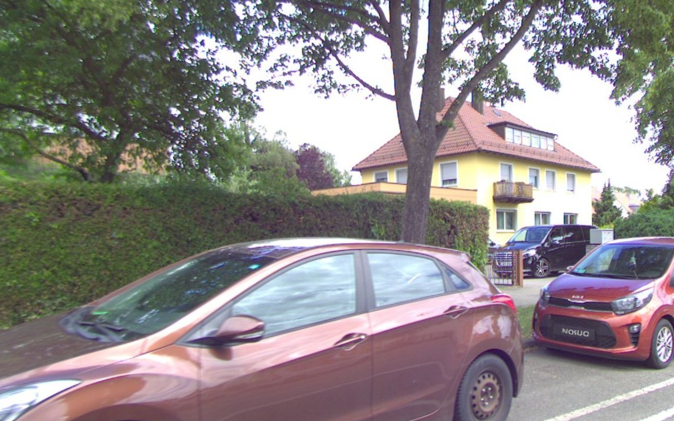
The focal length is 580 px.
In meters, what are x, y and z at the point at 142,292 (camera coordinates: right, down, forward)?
(-1.29, 0.53, 4.00)

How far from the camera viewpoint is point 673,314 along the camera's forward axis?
6.54 metres

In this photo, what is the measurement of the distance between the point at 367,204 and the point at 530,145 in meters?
31.1

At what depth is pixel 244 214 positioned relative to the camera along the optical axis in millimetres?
10415

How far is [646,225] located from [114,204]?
727 inches

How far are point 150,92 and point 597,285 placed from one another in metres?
8.43

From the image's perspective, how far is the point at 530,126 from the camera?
39633 millimetres

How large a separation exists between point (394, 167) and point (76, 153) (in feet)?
98.2

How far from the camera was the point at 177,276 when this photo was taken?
4.30m

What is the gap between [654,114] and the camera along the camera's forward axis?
2327cm

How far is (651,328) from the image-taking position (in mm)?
6158

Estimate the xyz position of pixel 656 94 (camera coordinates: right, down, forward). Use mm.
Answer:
(12259, -4306, 21514)

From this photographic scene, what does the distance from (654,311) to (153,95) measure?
8210 millimetres

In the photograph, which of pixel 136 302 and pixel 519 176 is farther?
pixel 519 176

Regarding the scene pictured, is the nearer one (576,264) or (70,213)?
(576,264)

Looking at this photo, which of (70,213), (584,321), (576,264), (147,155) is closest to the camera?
(584,321)

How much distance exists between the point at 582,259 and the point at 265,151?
36.4 metres

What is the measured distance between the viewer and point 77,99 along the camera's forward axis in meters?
11.6

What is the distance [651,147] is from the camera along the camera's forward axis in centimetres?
2534

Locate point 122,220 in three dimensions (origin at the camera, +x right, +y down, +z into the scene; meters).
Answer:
(-3.17, 0.15, 8.98)

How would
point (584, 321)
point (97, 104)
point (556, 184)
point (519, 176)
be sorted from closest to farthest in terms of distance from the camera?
point (584, 321) < point (97, 104) < point (519, 176) < point (556, 184)

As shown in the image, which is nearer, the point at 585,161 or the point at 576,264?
the point at 576,264

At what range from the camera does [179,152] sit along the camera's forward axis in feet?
41.4
